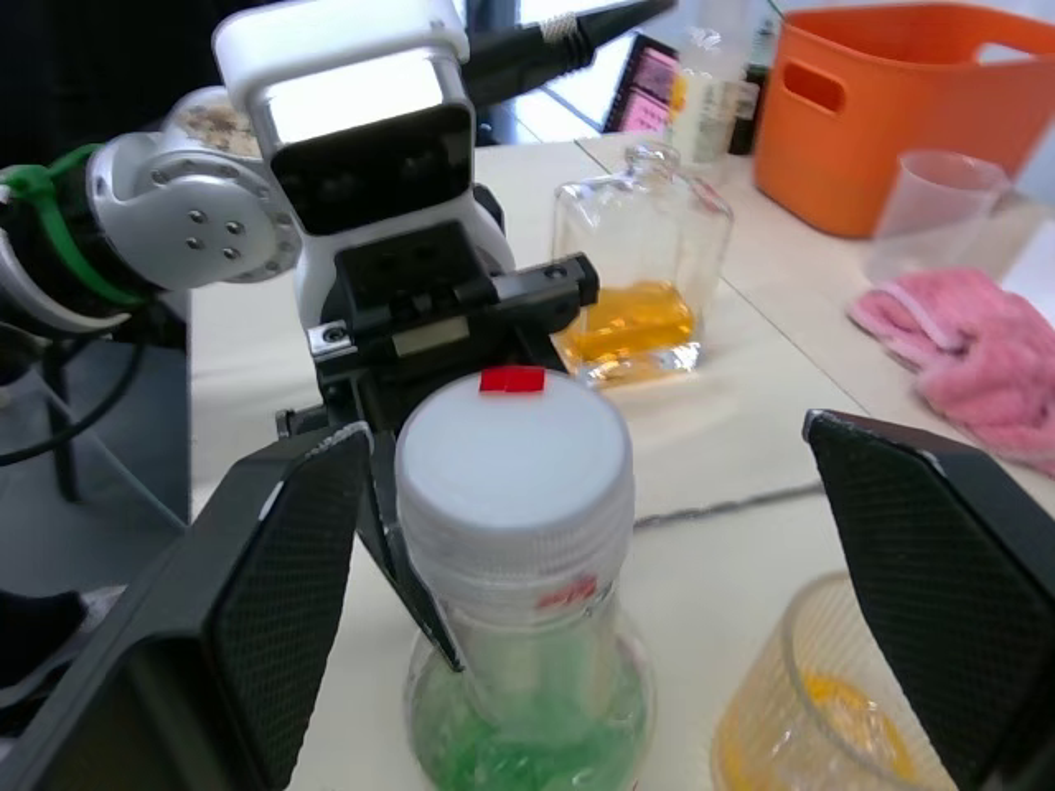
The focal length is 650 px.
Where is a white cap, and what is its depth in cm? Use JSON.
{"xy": [515, 482], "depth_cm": 9.4}
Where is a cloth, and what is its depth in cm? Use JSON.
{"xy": [979, 345], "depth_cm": 38.1}
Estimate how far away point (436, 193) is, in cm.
14.4
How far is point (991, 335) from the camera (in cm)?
38.2
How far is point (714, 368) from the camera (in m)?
0.42
